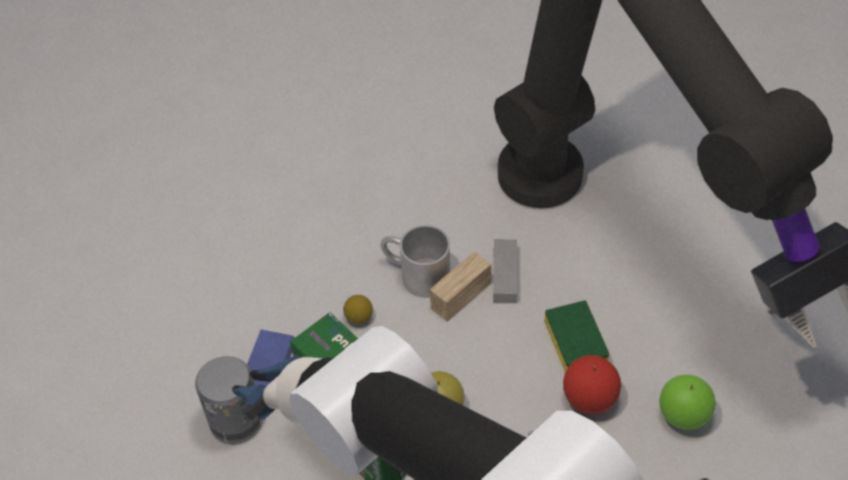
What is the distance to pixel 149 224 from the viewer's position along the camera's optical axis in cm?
182.7

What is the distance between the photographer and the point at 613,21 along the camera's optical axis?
2073mm

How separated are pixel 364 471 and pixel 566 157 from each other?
595 mm

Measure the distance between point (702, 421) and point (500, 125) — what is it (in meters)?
0.523

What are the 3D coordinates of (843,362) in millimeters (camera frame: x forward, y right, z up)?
(1634, 579, -169)

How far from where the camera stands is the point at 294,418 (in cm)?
114.5

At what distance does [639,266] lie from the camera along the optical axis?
174.6 cm

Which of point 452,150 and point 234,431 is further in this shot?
point 452,150

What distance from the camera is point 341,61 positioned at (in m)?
2.035

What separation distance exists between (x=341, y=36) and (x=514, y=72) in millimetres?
314

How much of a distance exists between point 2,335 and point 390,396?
3.029 ft

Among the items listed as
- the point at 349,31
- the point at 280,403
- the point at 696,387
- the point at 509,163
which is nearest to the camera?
the point at 280,403

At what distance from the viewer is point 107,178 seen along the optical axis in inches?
74.32

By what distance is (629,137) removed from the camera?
1.904m

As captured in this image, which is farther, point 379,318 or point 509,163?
point 509,163

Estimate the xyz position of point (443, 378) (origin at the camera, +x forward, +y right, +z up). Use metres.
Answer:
(1.569, 0.026, -0.184)

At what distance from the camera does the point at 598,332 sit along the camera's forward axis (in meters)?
1.645

